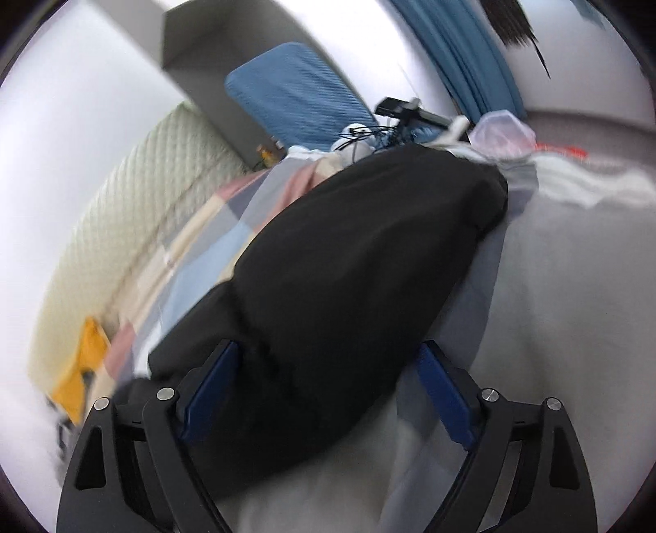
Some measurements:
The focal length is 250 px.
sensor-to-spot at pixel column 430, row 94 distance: 39.6 in
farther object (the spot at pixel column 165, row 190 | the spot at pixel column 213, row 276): the spot at pixel column 165, row 190
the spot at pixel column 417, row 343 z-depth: 4.2 in
